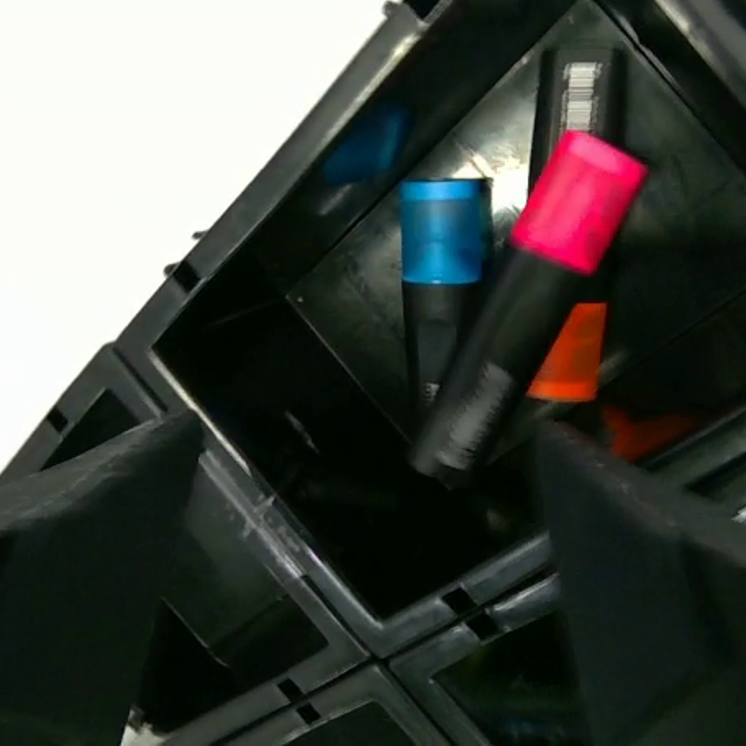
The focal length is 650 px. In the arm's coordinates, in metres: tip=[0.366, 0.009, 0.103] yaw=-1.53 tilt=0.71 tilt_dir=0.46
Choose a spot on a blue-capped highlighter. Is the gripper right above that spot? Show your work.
Blue-capped highlighter: at (446, 217)
Spot straight below the gripper: (444, 358)
Error right in the image ≈ 0.000 m
Error up in the image ≈ 0.047 m
Image right, in the arm's axes = (cos(yaw), sin(yaw)) = (cos(-1.53), sin(-1.53)) = (0.041, -0.999)
Image up, in the arm's axes = (-sin(yaw), cos(yaw)) = (0.999, 0.041)
Move = error right * image right + error up * image up = 0.000 * (0.041, -0.999) + 0.047 * (0.999, 0.041) = (0.047, 0.002) m
New position = tip + move = (0.366, 0.009) + (0.047, 0.002) = (0.413, 0.011) m
Length of the move = sqrt(0.047^2 + 0.002^2) = 0.047 m
Lined up (within 0.02 m)? 0.047 >= 0.02, so no
